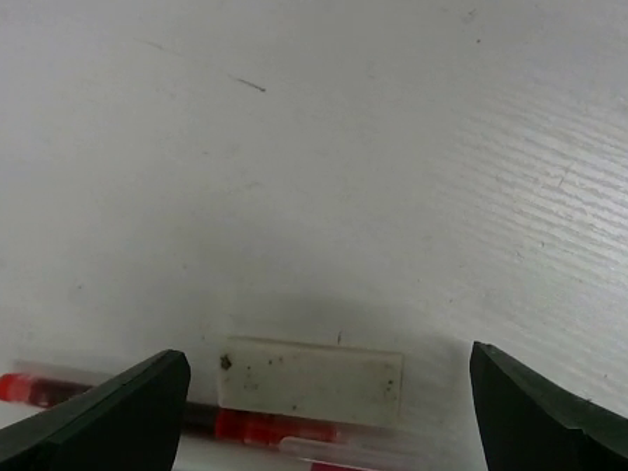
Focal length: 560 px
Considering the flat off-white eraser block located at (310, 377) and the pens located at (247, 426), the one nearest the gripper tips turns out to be the flat off-white eraser block.
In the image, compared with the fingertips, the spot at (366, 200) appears higher.
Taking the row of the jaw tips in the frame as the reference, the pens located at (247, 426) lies below it.
